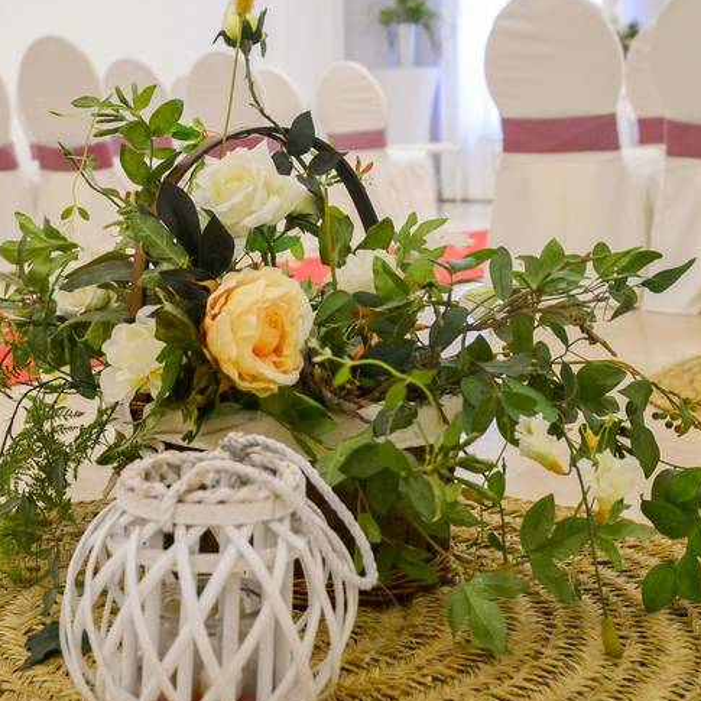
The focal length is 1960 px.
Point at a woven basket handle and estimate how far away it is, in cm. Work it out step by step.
Location: (279, 138)
Endpoints: (132, 259), (346, 158)
Size in the image = sqrt((346 - 132)^2 + (259 - 158)^2) = 237 px
Actual size ≈ 18.6 cm
Depth = focal length * actual size / size in the image = 1960 * 18.6 / 237 = 153.8 cm
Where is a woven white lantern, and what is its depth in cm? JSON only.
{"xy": [210, 607], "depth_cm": 130.8}
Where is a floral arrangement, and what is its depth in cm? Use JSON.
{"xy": [312, 367], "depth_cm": 150.2}
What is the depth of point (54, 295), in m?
1.602
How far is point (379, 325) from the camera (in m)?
1.521
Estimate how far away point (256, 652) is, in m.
1.343
